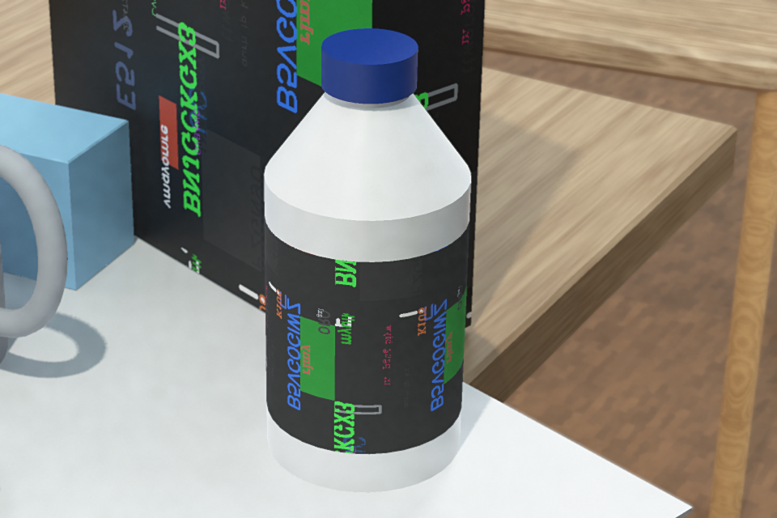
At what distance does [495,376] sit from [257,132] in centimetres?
12.7

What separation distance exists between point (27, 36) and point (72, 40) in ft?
0.708

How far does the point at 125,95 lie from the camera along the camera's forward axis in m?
0.792

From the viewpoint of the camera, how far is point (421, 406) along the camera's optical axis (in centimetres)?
65.3

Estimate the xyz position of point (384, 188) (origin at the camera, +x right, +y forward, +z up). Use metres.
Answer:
(-0.001, 0.617, 0.021)

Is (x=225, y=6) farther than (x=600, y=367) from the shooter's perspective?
No

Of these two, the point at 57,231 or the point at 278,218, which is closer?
the point at 278,218

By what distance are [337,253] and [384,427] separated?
6.5 cm

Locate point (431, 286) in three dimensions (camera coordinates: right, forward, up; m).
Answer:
(0.014, 0.634, -0.009)

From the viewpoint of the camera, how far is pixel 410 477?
2.180 ft

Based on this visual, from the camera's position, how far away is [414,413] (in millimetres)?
653

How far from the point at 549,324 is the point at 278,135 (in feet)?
0.458

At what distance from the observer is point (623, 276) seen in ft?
2.784

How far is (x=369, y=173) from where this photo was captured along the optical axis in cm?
61.7

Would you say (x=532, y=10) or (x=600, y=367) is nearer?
(x=532, y=10)

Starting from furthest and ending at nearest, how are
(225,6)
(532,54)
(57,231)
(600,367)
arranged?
1. (600,367)
2. (532,54)
3. (225,6)
4. (57,231)

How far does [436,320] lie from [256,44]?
0.449ft

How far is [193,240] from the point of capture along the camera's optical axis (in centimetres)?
78.7

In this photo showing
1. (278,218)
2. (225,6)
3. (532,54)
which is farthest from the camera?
(532,54)

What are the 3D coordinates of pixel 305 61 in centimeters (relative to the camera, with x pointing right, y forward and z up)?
(-2.9, 69.8, 6.9)

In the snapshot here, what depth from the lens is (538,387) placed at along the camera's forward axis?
2.040 metres

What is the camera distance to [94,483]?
0.664 meters

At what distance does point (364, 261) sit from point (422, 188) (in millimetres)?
28
